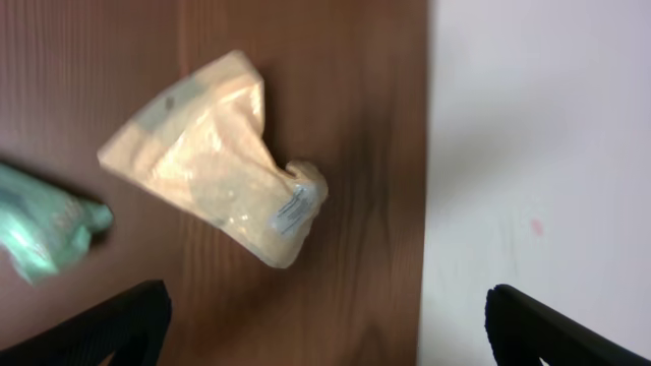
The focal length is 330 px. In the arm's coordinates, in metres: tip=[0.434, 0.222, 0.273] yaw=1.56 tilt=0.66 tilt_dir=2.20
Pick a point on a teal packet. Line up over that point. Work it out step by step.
Teal packet: at (51, 222)
Where the gripper would land: (179, 198)
Error right in the picture ≈ -0.097 m
Error up in the picture ≈ -0.010 m
Picture right, in the arm's axes = (cos(yaw), sin(yaw)) = (cos(1.56), sin(1.56)) = (0.011, 1.000)
Picture up, in the arm's axes = (-sin(yaw), cos(yaw)) = (-1.000, 0.011)
Move = error right × picture right + error up × picture up = -0.097 × (0.011, 1.000) + (-0.010) × (-1.000, 0.011) = (0.009, -0.097) m
New position = tip + move = (0.434, 0.222) + (0.009, -0.097) = (0.443, 0.125) m
Length of the move = √(0.009² + (-0.097)²) = 0.097 m
Lined up before the move (within 0.02 m)? 0.097 ≥ 0.02, so no
